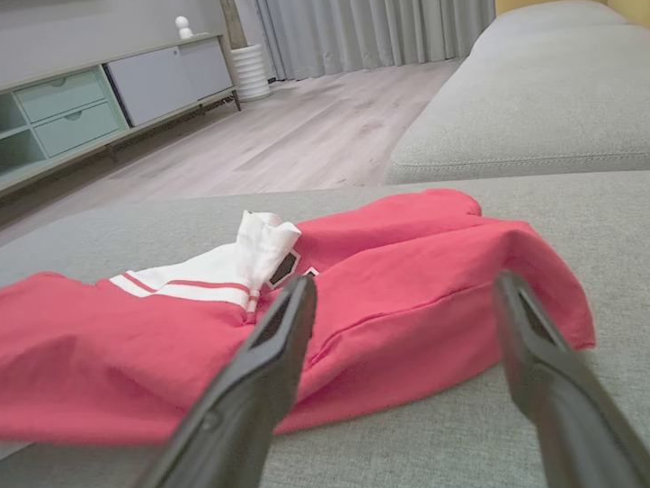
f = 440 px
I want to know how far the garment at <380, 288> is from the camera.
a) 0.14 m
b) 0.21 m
b) 0.21 m
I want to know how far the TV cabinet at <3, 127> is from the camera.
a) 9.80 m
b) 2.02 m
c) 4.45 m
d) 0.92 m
b) 2.02 m
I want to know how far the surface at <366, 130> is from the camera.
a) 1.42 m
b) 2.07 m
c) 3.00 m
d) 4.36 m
b) 2.07 m
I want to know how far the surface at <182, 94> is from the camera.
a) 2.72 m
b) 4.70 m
a) 2.72 m
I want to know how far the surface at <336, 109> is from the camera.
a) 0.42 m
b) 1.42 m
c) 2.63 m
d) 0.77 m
c) 2.63 m
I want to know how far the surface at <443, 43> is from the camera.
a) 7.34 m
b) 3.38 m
b) 3.38 m
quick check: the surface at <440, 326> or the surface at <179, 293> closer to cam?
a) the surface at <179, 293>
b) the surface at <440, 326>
b) the surface at <440, 326>
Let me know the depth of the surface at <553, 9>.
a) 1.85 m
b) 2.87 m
a) 1.85 m
